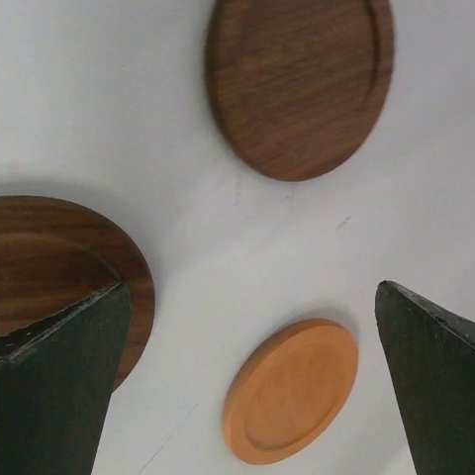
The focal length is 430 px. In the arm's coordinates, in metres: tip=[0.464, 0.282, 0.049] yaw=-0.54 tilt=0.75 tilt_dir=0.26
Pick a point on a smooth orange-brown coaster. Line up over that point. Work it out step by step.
Smooth orange-brown coaster: at (5, 257)
Going straight down, the gripper lands at: (209, 257)
Gap right in the picture ≈ -0.072 m
Gap up in the picture ≈ 0.020 m
Picture right, in the arm's axes = (cos(yaw), sin(yaw)) = (cos(-0.54), sin(-0.54)) = (0.858, -0.514)
Picture up, in the arm's axes = (-sin(yaw), cos(yaw)) = (0.514, 0.858)
Move = gap right × picture right + gap up × picture up = -0.072 × (0.858, -0.514) + 0.020 × (0.514, 0.858) = (-0.051, 0.054) m
New position = tip + move = (0.464, 0.282) + (-0.051, 0.054) = (0.413, 0.336) m
Length of the move = √((-0.051)² + 0.054²) = 0.074 m
Lined up before the move (within 0.02 m)? 0.074 ≥ 0.02, so no
